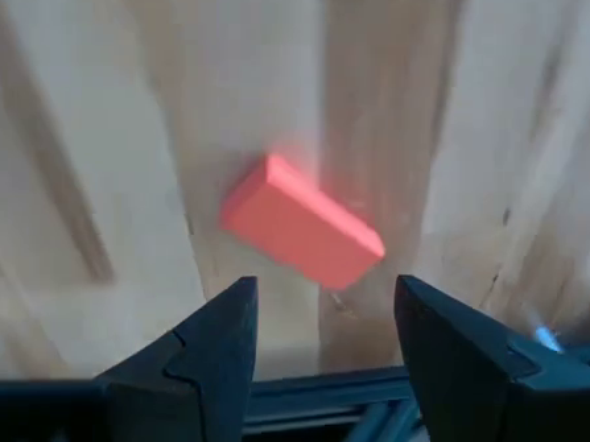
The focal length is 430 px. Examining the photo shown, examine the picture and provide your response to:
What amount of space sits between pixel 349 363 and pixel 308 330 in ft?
0.138

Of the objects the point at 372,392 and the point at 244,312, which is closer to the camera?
the point at 244,312

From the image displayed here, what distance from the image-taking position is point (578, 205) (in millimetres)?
184

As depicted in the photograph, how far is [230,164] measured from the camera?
15.4 centimetres

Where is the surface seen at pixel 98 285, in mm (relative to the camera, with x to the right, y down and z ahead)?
(-86, 28, 185)

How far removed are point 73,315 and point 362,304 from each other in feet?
0.449

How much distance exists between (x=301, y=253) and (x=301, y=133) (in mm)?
48

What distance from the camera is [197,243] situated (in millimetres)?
176

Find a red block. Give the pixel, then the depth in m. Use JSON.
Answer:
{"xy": [302, 226], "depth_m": 0.160}

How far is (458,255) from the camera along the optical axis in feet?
0.643

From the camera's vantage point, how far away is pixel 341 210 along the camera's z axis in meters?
0.168

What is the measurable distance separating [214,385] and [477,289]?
18.0 centimetres

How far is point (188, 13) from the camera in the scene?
12.1 cm

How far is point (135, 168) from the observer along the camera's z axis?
0.495 ft

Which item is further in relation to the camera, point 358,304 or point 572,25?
point 358,304

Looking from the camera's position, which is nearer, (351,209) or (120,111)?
(120,111)

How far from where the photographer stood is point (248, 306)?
88mm

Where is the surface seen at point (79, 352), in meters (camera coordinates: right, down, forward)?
(-0.109, 0.067, 0.213)
